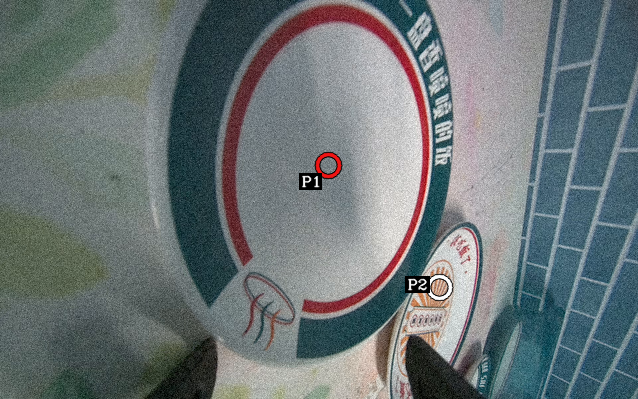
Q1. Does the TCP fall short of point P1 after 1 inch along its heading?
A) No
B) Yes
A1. B

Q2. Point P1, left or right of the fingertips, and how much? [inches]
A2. right by 0.4 inches

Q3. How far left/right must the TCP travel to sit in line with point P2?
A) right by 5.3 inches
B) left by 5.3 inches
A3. A

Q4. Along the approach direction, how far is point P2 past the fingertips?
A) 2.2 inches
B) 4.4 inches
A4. B

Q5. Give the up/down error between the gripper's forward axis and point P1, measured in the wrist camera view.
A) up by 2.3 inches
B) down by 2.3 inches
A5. A

